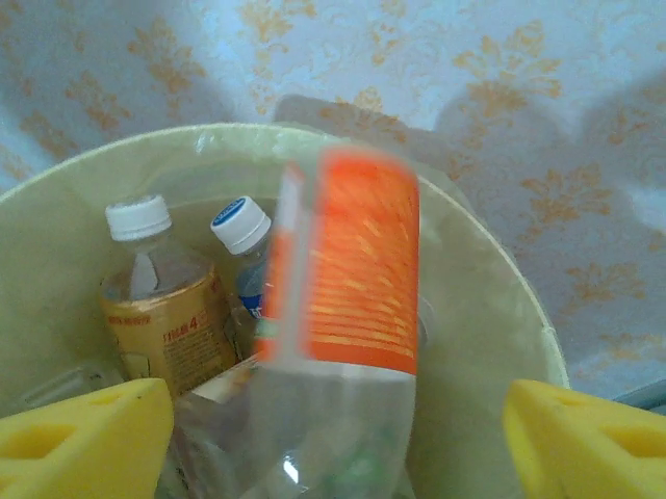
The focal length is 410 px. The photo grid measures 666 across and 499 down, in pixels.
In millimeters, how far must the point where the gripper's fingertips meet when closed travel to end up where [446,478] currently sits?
165

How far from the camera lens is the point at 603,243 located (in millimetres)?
286

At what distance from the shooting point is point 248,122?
30.0 cm

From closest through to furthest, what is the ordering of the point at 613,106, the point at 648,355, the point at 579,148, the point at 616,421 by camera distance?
the point at 616,421 < the point at 613,106 < the point at 579,148 < the point at 648,355

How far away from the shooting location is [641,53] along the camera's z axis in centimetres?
19.5

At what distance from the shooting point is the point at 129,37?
27.6 cm

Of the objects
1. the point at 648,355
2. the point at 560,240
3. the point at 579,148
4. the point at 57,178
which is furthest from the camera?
the point at 648,355

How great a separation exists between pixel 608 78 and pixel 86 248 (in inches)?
11.74

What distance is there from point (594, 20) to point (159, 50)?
0.852ft

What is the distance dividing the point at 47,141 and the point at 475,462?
0.449 m

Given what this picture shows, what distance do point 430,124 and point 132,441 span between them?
236 mm

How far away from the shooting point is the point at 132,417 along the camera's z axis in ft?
0.252

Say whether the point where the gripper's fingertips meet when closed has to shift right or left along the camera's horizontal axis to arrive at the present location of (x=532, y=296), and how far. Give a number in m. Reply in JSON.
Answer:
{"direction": "right", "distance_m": 0.091}

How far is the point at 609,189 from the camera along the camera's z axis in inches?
9.97

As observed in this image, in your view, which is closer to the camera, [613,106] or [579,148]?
[613,106]

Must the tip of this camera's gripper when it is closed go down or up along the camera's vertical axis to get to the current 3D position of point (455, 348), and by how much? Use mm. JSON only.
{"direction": "down", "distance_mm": 23}

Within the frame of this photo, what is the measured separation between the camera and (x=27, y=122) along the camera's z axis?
0.376 m

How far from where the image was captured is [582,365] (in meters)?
0.400

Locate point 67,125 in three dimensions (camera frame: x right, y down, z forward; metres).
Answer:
(-0.243, -0.109, 0.363)

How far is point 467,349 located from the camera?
219 millimetres

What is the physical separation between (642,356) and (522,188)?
0.727 ft

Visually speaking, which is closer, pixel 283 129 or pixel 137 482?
pixel 137 482

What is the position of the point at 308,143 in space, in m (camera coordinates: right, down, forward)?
(-0.016, -0.058, 0.232)

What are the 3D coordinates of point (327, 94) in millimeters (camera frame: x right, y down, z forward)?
(-6, -99, 264)

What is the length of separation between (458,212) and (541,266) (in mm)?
151

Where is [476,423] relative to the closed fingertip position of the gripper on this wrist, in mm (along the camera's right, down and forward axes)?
(70, 55, 112)

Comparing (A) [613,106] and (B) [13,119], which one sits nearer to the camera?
(A) [613,106]
